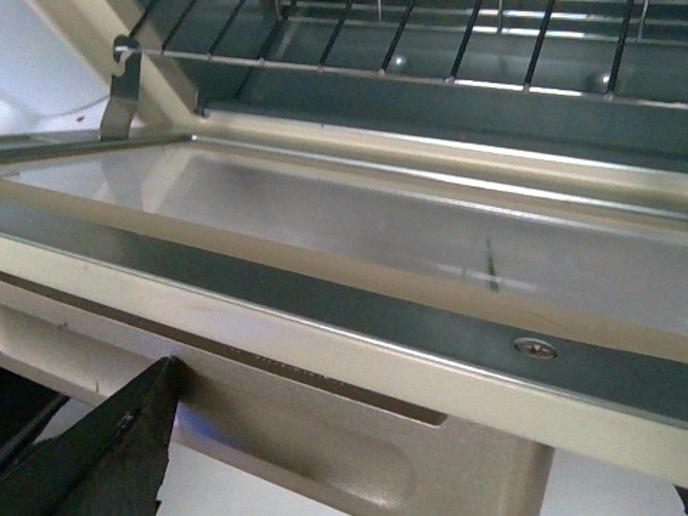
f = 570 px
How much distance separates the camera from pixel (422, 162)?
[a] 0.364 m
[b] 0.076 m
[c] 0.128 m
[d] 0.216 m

d

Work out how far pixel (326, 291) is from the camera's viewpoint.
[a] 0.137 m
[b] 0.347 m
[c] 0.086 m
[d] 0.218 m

c

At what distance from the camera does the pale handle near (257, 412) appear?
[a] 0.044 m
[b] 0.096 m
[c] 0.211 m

b

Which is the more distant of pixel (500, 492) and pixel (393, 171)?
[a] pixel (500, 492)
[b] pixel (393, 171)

b

